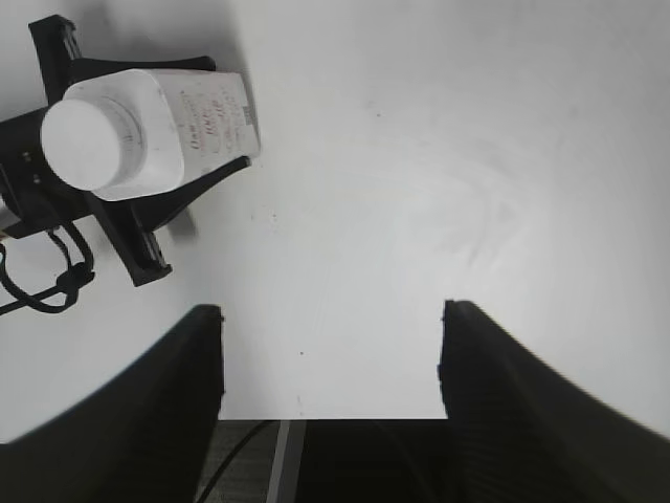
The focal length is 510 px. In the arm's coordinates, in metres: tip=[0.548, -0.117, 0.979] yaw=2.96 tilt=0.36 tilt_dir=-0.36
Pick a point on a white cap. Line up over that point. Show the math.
White cap: pixel (91, 136)
Spot straight below the gripper: (445, 159)
Error right in the image: about -0.127 m
Error up in the image: about 0.028 m
Image right, in the arm's axes = (cos(yaw), sin(yaw)) = (cos(2.96), sin(2.96)) = (-0.984, 0.181)
Image up, in the arm's axes = (-sin(yaw), cos(yaw)) = (-0.181, -0.984)
Move = error right * image right + error up * image up = -0.127 * (-0.984, 0.181) + 0.028 * (-0.181, -0.984) = (0.120, -0.051) m
Goal = tip + move = (0.548, -0.117) + (0.120, -0.051) = (0.668, -0.168) m
Distance to move = sqrt(0.120^2 + (-0.051)^2) = 0.130 m
Lined up before moving (within 0.02 m)? 0.130 >= 0.02, so no
